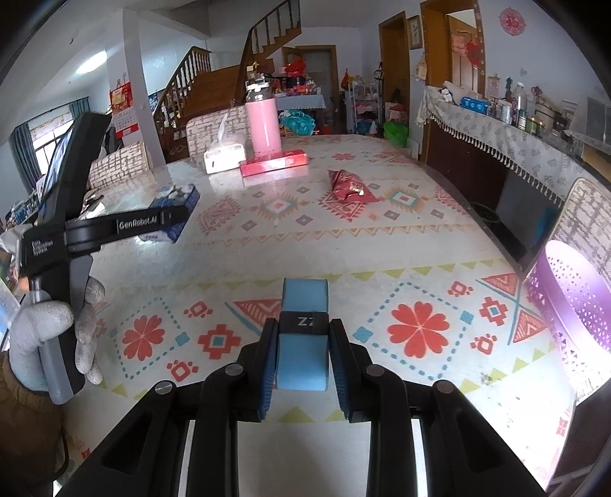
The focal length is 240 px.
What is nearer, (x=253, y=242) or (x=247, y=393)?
(x=247, y=393)

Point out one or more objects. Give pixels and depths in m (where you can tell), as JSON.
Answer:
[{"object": "purple perforated bin", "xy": [573, 314]}, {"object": "black band", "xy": [304, 333]}, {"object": "crumpled red wrapper", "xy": [349, 187], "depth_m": 0.293}]

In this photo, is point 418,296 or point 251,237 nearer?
point 418,296

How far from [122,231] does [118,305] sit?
6.09 inches

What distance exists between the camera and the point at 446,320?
0.168 metres

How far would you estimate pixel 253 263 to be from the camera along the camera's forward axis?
0.246 metres

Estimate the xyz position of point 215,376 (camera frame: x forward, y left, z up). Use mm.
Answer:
(74, 31, -41)

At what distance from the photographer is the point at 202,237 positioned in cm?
29.5

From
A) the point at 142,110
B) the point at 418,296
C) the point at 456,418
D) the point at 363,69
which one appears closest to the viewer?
the point at 456,418

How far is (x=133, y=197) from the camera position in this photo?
48.9 centimetres

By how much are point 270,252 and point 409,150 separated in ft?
10.252

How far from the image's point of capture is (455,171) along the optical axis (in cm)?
119.2

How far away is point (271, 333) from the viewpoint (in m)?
0.107

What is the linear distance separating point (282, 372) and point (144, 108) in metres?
3.309

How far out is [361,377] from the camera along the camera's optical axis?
7.7 centimetres

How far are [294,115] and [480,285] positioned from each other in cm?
265.0

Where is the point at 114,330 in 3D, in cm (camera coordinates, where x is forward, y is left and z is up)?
(18.9, 20.4, -7.3)

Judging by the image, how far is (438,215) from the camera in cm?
28.4
